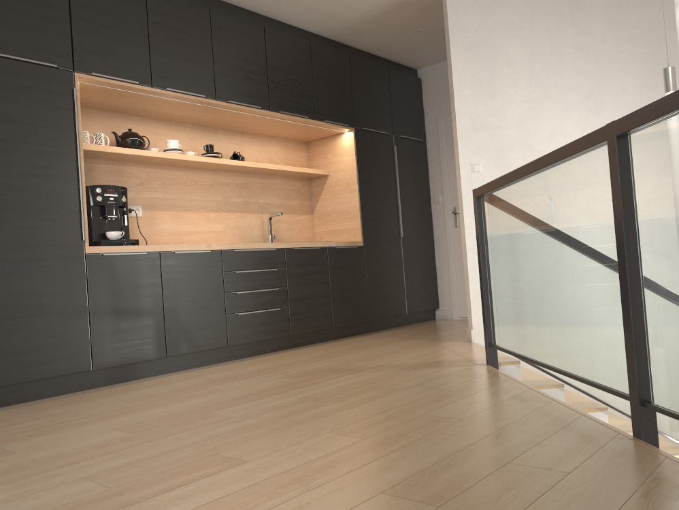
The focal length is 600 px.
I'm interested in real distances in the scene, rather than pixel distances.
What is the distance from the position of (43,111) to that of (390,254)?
11.0 ft

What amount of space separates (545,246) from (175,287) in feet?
8.09

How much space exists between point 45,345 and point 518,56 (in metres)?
3.73

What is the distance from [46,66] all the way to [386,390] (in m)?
2.66

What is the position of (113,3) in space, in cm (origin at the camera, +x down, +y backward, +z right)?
(-160, -383, -144)

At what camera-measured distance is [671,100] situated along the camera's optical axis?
1610 millimetres

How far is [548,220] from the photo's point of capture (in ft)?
8.23

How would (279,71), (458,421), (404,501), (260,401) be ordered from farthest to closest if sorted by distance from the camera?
(279,71) > (260,401) > (458,421) > (404,501)

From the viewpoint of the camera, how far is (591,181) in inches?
83.5

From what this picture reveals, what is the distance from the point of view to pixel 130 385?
11.9 feet

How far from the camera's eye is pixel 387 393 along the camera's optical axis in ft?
9.37

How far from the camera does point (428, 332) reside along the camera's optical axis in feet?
17.2

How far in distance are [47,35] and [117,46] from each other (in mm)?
435

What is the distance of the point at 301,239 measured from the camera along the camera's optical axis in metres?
5.78

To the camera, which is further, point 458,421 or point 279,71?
point 279,71

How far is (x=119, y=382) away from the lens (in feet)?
12.2

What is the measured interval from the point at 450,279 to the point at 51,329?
13.3 feet

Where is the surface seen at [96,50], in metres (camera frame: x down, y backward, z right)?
(-1.27, -3.72, -1.50)

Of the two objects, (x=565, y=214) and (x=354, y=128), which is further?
(x=354, y=128)

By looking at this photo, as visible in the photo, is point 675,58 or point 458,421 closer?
point 458,421

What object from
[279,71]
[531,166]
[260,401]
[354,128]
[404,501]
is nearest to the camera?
[404,501]

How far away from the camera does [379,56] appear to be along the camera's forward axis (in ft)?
19.8

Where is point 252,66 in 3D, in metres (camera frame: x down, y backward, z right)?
(-1.46, -4.68, -0.67)
